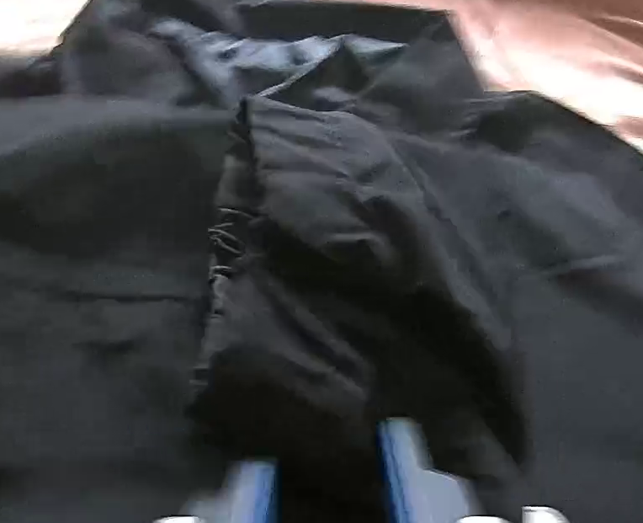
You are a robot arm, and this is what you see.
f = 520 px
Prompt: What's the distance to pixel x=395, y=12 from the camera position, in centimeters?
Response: It's 33.4 cm away.

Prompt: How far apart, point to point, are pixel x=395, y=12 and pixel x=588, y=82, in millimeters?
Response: They're about 147 mm apart.

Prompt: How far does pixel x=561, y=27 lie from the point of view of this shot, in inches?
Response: Around 15.1 in.

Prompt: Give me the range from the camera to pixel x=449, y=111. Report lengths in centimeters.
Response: Somewhere near 26.5 cm.

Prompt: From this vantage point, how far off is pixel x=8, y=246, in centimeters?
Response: I'd estimate 15.9 cm.

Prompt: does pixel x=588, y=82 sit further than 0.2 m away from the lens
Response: Yes

